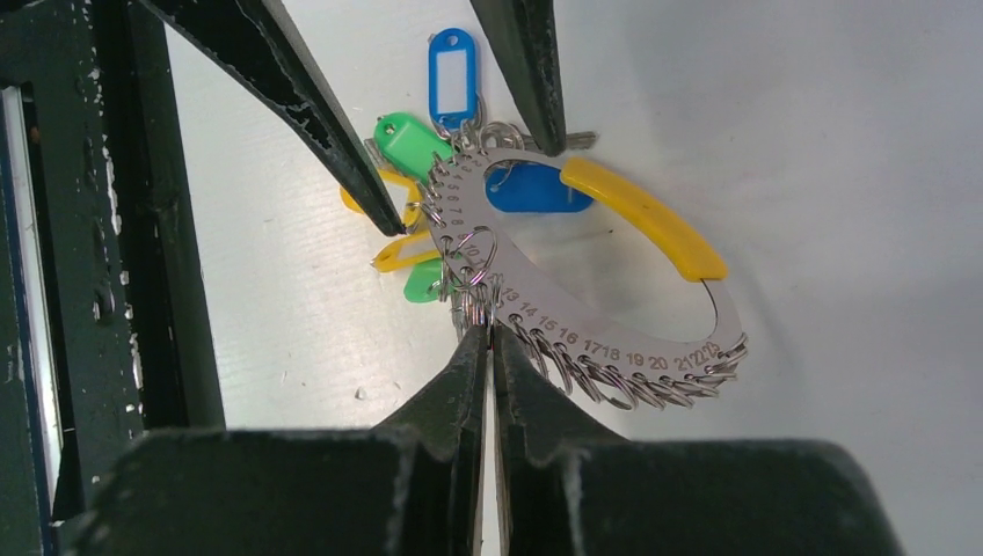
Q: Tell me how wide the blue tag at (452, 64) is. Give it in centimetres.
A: roughly 2.3 cm
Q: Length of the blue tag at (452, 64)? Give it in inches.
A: roughly 2.0 in
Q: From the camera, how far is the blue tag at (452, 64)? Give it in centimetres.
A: roughly 23.5 cm
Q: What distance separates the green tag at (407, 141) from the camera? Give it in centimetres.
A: roughly 23.2 cm
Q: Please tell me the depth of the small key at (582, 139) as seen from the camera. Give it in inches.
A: roughly 8.8 in
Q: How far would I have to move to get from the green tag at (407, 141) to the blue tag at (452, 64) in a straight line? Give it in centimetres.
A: roughly 4.3 cm
